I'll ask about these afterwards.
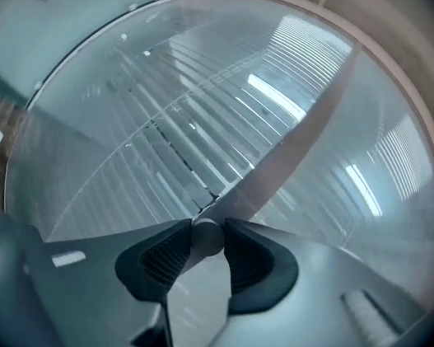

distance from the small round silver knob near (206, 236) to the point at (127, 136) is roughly 197 mm
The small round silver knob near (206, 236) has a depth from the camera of 113 mm.
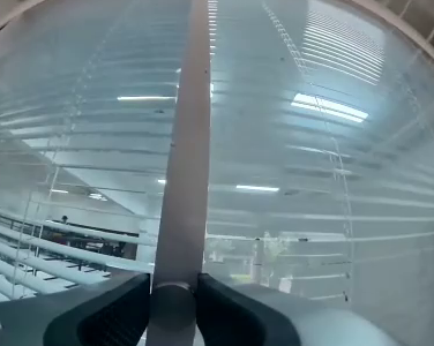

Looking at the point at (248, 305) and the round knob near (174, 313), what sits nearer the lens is the point at (248, 305).
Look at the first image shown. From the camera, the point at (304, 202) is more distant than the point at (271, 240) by 78 mm.
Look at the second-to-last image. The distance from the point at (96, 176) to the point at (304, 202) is 332 mm.
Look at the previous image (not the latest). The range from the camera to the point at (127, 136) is 177 mm.
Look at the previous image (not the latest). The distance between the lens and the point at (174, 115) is 181 mm.
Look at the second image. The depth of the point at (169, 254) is 102 mm.
